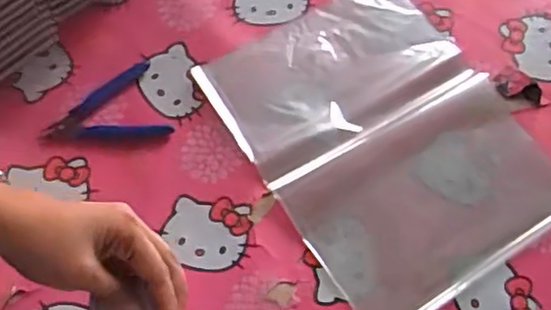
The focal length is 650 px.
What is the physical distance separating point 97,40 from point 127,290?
0.337 metres

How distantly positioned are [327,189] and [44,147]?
0.914ft

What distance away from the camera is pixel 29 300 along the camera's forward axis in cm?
57.2

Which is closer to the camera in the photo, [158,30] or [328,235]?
[328,235]

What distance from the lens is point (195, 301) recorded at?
581 millimetres

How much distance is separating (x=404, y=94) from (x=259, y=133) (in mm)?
156

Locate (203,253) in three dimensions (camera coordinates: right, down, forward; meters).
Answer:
(-0.067, 0.092, 0.600)

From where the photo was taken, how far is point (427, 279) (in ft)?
1.925

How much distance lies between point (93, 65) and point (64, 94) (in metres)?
0.044

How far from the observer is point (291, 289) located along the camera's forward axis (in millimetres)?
586

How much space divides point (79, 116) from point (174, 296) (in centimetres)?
27.8

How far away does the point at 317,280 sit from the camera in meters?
0.592

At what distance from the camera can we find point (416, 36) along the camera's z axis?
705 mm

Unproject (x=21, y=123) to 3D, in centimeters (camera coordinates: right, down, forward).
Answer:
(-25.1, -3.1, 64.0)

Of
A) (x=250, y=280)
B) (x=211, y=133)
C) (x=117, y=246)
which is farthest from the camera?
(x=211, y=133)

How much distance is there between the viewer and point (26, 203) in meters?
0.419

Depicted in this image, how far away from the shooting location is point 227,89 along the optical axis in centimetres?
66.6

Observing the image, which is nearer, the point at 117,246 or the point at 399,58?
the point at 117,246

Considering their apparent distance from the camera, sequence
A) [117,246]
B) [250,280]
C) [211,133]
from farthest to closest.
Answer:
[211,133] → [250,280] → [117,246]

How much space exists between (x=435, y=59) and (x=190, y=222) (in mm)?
309

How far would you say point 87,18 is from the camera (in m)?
0.697

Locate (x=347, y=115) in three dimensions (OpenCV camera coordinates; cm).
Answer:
(7.2, -4.0, 65.9)
